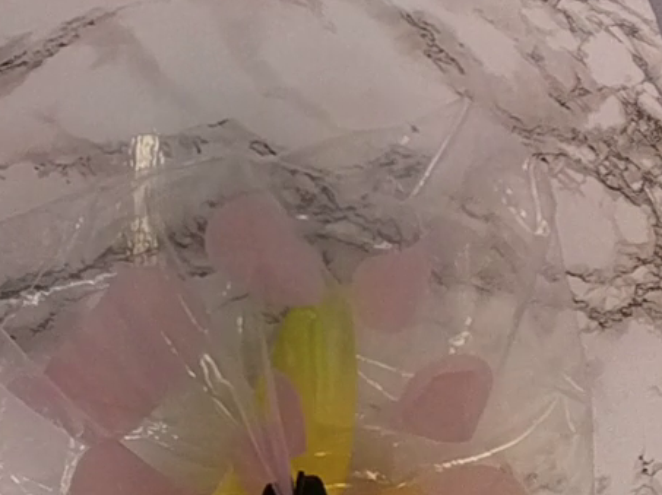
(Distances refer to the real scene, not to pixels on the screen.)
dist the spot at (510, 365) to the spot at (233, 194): 14.1 centimetres
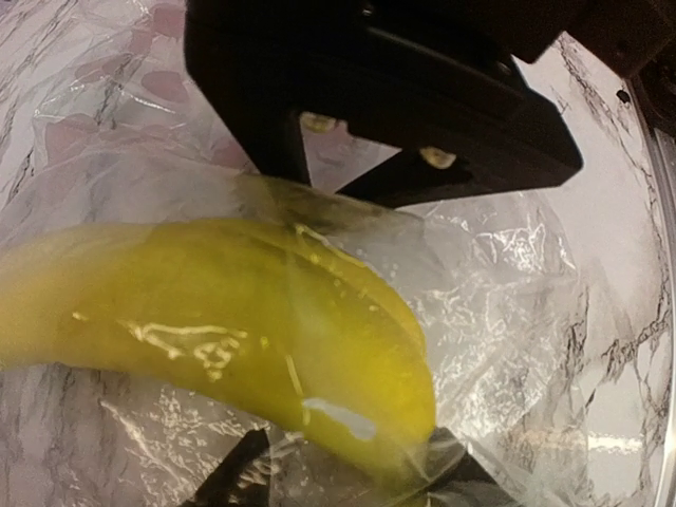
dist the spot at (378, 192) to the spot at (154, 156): 11.9 centimetres
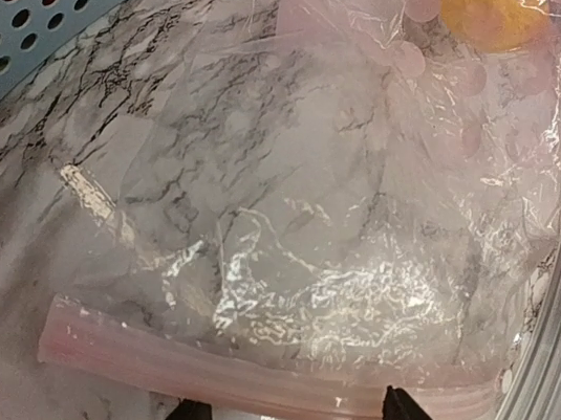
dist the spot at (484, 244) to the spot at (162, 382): 19.9 centimetres
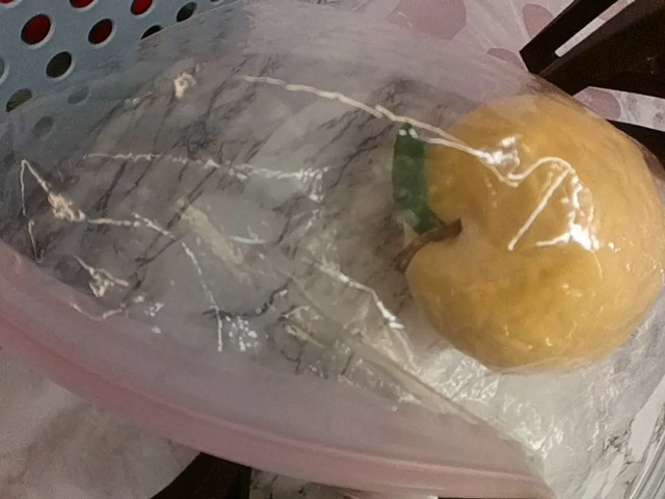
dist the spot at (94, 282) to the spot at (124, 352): 2.6 centimetres
